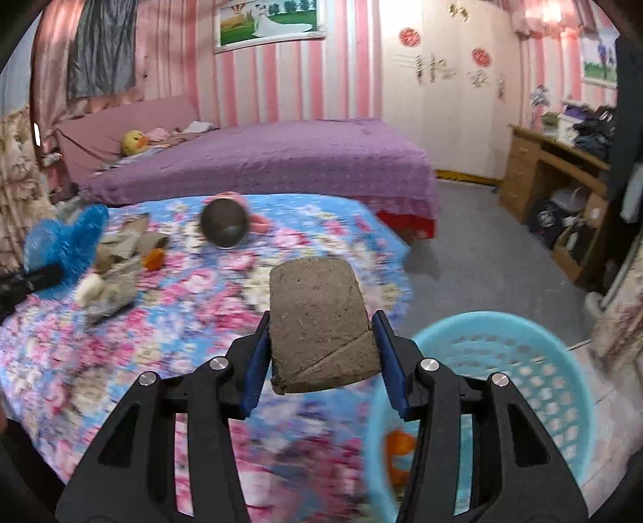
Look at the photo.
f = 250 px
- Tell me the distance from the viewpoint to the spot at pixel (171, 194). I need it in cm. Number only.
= 102.3
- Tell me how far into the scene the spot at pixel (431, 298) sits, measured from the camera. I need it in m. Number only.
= 0.936
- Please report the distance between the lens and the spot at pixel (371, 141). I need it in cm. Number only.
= 107.3
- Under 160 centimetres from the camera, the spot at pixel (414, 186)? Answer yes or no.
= Yes
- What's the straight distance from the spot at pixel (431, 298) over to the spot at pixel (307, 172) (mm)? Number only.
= 715
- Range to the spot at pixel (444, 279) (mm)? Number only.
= 1025
